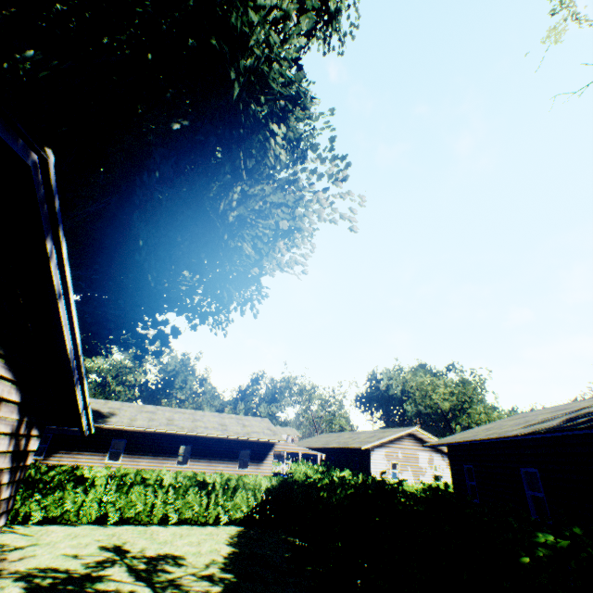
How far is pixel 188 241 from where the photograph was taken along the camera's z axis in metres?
7.79

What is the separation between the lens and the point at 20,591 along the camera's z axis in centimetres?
728

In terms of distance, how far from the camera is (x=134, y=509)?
13922 millimetres

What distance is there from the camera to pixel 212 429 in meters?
25.6

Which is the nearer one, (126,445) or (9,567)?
(9,567)

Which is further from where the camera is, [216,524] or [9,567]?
[216,524]

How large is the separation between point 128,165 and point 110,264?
149 inches

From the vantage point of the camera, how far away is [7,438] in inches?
182

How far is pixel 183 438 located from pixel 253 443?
5.96m

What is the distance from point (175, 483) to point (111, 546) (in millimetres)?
4033

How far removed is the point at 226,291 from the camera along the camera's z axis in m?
14.6

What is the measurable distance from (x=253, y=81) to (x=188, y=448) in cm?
3571

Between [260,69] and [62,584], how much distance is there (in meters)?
14.0

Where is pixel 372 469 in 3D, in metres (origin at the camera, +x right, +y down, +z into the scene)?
(6.92, 15.65, 26.86)

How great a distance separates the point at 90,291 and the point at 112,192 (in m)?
7.79

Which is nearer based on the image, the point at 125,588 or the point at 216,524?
the point at 125,588

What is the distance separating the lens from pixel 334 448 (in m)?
33.3

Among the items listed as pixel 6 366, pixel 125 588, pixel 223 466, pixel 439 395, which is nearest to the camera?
pixel 6 366

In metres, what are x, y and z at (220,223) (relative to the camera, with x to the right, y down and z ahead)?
(-2.06, -1.98, 8.09)

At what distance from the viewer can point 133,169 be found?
10531 mm

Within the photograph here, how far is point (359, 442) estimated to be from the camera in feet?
95.6

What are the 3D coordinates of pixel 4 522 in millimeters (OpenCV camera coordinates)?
(-5084, 3924, 5156)

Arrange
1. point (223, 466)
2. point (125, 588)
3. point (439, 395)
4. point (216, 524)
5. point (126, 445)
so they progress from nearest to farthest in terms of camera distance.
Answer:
point (125, 588) < point (216, 524) < point (126, 445) < point (223, 466) < point (439, 395)
